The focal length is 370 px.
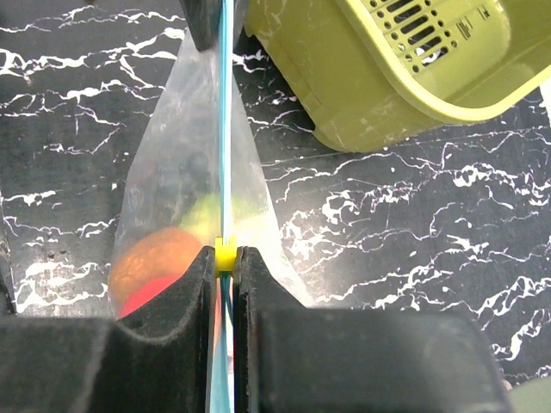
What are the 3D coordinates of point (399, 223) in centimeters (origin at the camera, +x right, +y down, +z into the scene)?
(14.3, 2.0, 44.6)

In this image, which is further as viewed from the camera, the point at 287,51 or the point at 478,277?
the point at 478,277

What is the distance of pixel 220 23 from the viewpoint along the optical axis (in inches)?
5.46

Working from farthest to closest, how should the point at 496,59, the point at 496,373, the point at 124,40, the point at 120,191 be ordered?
the point at 496,59 > the point at 124,40 > the point at 120,191 > the point at 496,373

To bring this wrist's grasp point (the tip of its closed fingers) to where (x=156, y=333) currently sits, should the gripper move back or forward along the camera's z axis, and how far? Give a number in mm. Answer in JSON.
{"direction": "back", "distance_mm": 80}

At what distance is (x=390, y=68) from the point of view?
0.865 feet

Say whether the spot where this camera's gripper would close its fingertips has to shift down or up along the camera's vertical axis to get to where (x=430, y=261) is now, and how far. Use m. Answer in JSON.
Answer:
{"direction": "down", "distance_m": 0.047}

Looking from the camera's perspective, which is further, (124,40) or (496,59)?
(496,59)

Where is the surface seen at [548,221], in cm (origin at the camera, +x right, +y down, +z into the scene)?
(36.9, 2.1, 52.8)

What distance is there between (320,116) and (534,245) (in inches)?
13.91

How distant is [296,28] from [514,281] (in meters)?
0.41

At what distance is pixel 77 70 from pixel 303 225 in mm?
276

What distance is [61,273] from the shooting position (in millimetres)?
318

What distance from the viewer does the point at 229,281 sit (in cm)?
13.1

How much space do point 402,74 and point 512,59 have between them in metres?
0.29

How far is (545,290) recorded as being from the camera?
50.5 cm

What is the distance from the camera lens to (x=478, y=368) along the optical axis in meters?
0.03

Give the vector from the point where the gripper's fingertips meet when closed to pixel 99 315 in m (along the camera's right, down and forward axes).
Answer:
(-0.139, 0.079, 0.174)

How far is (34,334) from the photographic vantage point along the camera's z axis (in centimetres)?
3.1

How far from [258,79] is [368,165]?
16.0 centimetres

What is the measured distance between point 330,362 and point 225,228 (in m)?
0.11

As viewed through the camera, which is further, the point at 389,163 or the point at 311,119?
the point at 389,163

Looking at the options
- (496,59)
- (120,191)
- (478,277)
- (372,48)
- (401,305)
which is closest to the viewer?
(372,48)

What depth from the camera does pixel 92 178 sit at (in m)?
0.34

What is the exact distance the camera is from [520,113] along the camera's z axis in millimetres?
545

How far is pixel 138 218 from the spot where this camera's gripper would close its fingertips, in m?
0.21

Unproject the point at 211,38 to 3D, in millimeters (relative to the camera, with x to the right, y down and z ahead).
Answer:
(-25, -65, 143)
